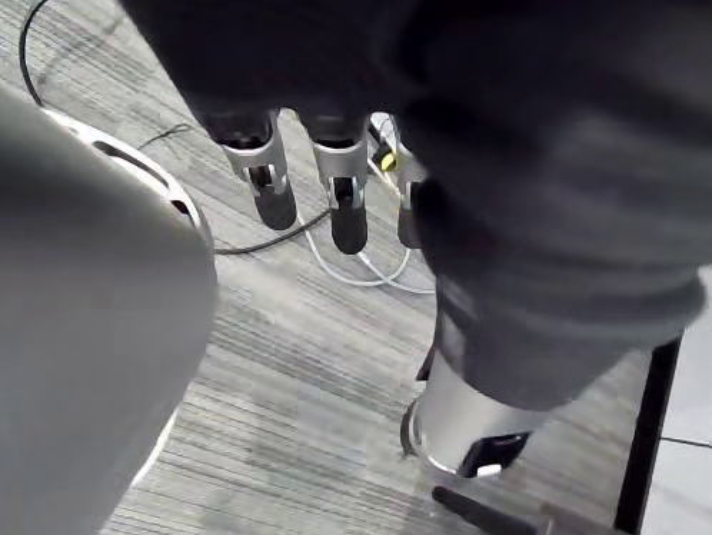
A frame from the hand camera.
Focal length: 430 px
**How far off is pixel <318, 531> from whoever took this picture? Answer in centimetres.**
approximately 59.6 centimetres

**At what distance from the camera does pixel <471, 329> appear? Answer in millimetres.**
approximately 71 millimetres

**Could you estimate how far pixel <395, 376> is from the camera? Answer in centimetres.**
approximately 67.0 centimetres

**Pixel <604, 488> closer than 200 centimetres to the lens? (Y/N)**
Y

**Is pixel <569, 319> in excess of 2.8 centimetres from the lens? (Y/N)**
Y

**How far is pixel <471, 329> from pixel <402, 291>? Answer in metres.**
approximately 0.623 metres

